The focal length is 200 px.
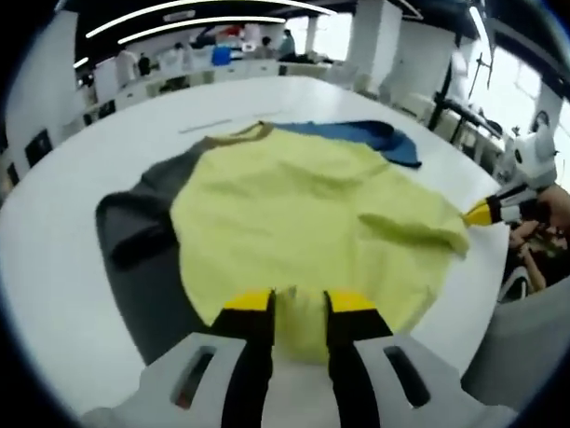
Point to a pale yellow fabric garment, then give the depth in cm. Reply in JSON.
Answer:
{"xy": [309, 212], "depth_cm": 21.0}

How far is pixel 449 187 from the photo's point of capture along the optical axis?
27.5 centimetres

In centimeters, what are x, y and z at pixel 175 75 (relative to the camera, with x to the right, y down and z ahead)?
(-120.2, -144.2, 148.7)

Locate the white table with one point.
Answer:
(76, 269)

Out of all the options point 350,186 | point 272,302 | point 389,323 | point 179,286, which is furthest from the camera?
point 350,186

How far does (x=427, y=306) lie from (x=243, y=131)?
38.4 centimetres

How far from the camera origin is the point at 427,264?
0.554 ft

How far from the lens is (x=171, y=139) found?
1.100 ft

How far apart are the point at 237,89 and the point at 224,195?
617 mm

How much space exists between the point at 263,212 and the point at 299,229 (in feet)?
0.140

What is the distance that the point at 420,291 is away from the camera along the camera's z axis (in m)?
0.144

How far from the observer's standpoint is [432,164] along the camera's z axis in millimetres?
330

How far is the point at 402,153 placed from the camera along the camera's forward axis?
0.337 m

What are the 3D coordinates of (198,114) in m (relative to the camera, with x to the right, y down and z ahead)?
(-0.227, -0.254, 0.431)

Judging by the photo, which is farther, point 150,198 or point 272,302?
point 150,198

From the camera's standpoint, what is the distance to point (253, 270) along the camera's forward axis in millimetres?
160

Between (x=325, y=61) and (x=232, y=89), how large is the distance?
3.677 m

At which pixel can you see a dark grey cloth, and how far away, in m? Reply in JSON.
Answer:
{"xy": [131, 230], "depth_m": 0.161}

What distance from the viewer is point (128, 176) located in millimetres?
250

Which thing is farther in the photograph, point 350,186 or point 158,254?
point 350,186
